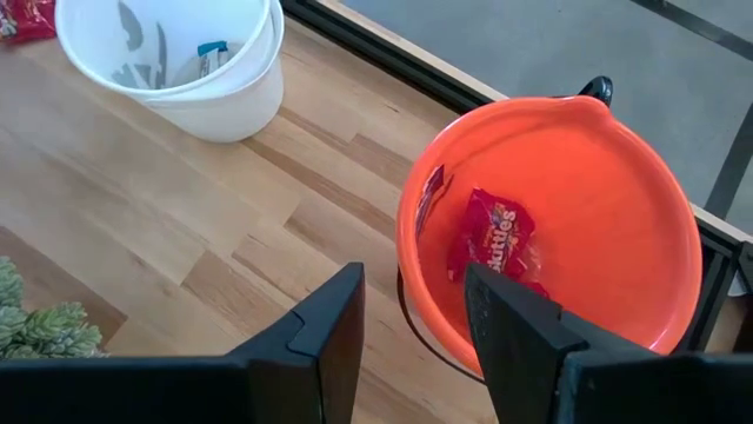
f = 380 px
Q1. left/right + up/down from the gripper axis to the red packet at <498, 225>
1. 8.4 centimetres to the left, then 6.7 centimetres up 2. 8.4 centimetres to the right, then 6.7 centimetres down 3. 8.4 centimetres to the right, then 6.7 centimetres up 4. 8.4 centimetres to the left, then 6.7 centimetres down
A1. 2.

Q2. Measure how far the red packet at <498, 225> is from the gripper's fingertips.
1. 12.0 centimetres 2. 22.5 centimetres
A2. 2.

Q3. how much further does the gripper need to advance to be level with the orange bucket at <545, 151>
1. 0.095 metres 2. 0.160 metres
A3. 2.

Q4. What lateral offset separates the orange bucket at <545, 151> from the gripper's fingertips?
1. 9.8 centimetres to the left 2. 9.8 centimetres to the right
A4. 2.

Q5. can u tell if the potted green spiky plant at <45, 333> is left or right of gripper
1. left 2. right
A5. 1.

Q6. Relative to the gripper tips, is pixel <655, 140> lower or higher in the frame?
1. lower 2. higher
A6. 2.

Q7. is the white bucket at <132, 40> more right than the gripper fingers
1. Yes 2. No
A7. 2.

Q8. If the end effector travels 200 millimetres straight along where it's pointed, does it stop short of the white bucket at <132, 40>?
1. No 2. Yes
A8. 2.

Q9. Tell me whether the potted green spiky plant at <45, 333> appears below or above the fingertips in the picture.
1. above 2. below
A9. 2.

